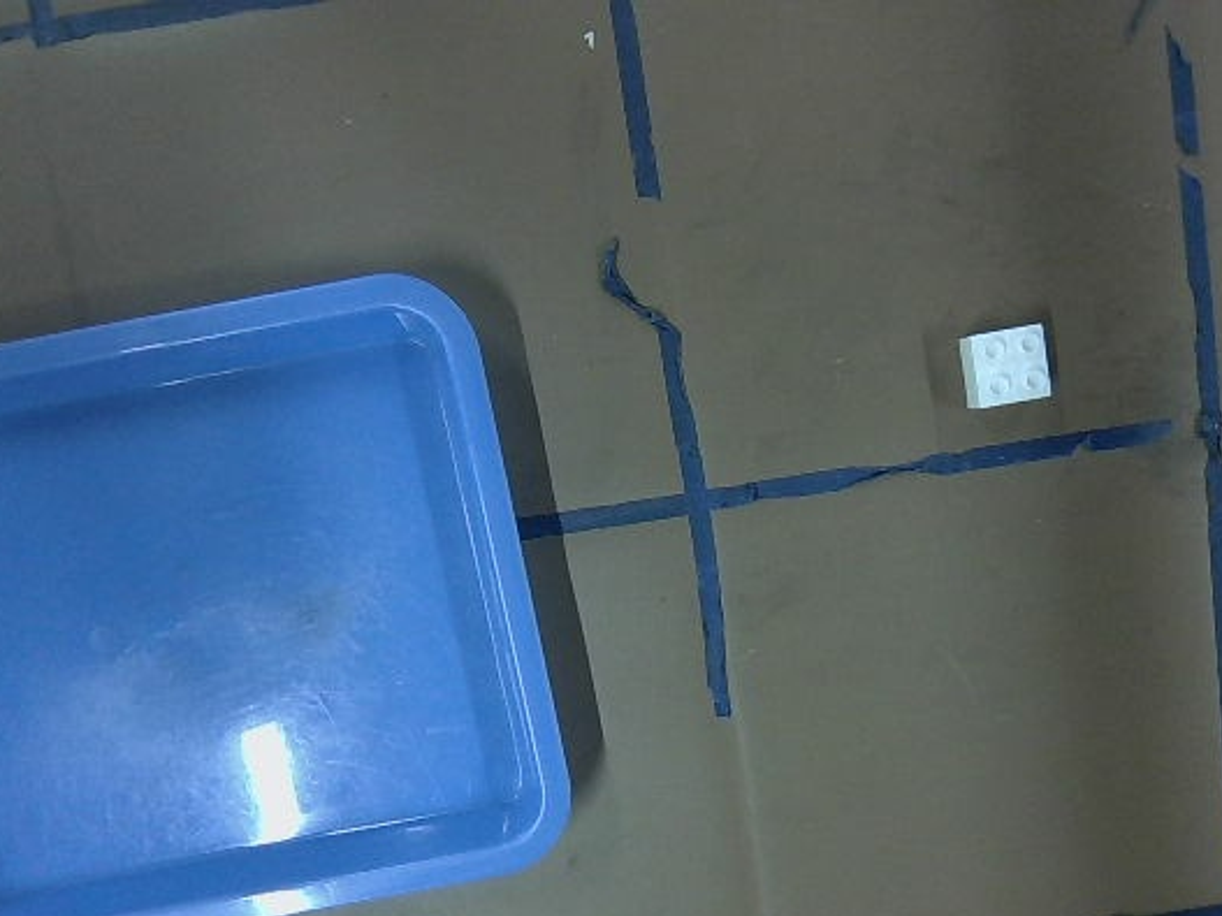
Verify: width of the block at (1007, 362) > 2 cm? Return a boolean.
True
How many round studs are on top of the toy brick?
There are four studs on top of it.
what is distance between the tray at (546, 768) and the block at (1007, 362)
Round it.
Just about 27 cm.
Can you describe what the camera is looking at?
The camera looks down on a brownish surface marked with strips of dark blue tape, some of them torn or twisted. A shiny blue tray fills the lower left and runs out of view, and a small white toy brick sits on the right.
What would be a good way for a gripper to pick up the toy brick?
Close the jaws on two opposite flat sides of the brick, lined up with its edges, and lift straight up.
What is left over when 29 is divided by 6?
The remainder is 5, since 6 times 4 is 24.
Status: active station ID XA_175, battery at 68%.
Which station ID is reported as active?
The active station ID is XA_175.
